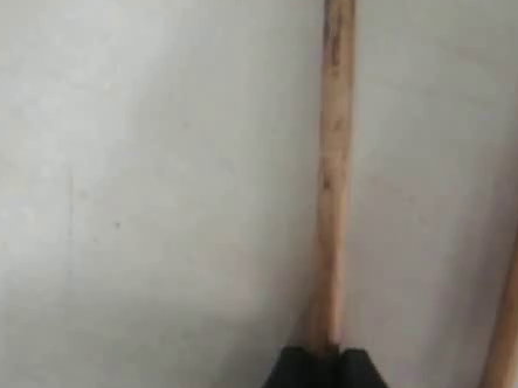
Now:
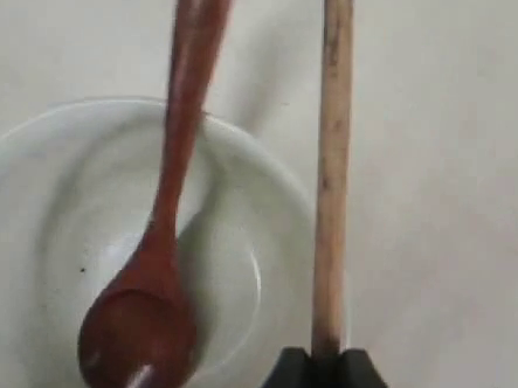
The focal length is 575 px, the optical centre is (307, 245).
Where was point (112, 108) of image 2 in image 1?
out of view
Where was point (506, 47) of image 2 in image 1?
out of view
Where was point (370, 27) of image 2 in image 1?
out of view
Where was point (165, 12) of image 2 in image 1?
out of view
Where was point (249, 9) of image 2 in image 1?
out of view
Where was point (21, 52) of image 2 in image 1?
out of view
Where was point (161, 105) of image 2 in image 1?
out of view
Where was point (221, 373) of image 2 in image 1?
out of view
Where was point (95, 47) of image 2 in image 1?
out of view
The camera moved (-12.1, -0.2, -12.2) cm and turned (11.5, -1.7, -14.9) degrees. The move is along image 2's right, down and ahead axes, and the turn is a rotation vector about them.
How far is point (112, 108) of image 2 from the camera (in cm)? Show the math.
Same point in image 1: out of view, so can't triangulate
Depth by eye ~ 17.3 cm
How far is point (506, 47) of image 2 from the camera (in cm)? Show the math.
Same point in image 1: out of view, so can't triangulate
Depth by eye ~ 22.6 cm
